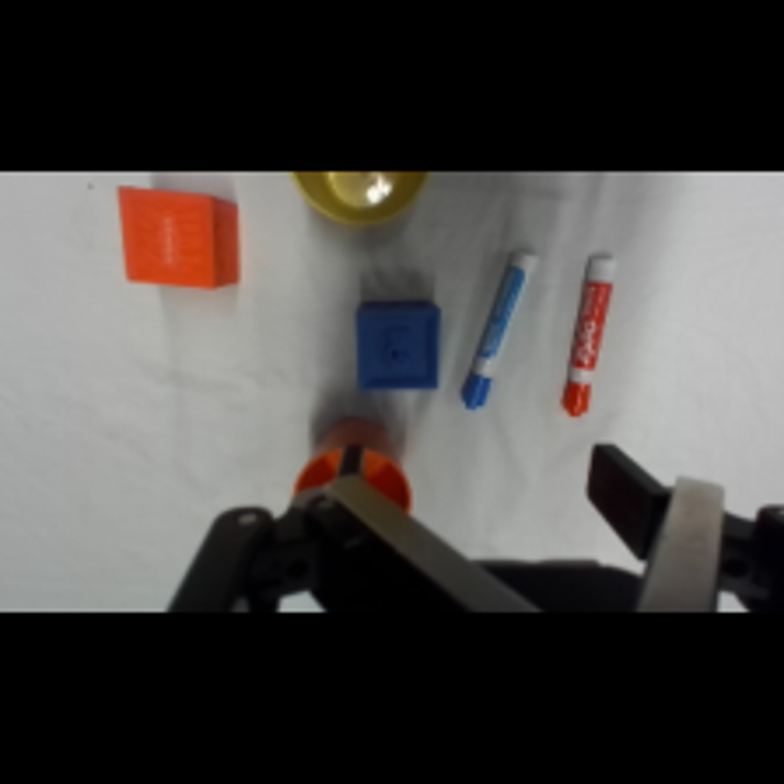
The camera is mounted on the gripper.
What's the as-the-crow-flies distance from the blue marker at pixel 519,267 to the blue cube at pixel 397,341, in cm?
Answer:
11.2 centimeters.
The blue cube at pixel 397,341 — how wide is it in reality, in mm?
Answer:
54 millimeters.
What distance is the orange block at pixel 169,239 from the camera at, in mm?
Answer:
268 millimeters.
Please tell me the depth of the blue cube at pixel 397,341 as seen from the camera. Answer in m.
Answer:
0.295 meters.
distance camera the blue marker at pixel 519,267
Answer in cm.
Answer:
31.8 centimeters.
